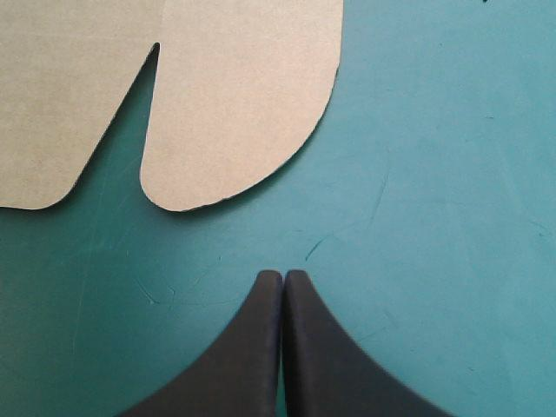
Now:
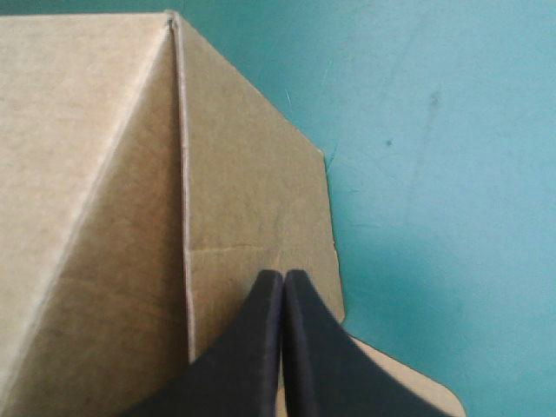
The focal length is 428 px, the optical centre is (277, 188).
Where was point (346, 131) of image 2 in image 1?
out of view
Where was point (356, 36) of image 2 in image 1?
out of view
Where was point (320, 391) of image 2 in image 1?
on the gripper
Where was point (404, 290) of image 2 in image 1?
out of view
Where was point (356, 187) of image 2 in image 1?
out of view
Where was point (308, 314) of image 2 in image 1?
on the gripper
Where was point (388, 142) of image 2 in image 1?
out of view
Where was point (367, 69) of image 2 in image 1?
out of view
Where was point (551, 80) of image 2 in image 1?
out of view
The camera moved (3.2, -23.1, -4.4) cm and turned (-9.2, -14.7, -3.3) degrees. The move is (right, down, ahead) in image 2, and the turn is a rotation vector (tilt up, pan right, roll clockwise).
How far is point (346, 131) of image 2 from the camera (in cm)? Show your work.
Same point in image 1: out of view, so can't triangulate
Estimated depth ≈ 28.1 cm
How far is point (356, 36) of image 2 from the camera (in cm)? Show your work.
Same point in image 1: out of view, so can't triangulate
Estimated depth ≈ 28.7 cm
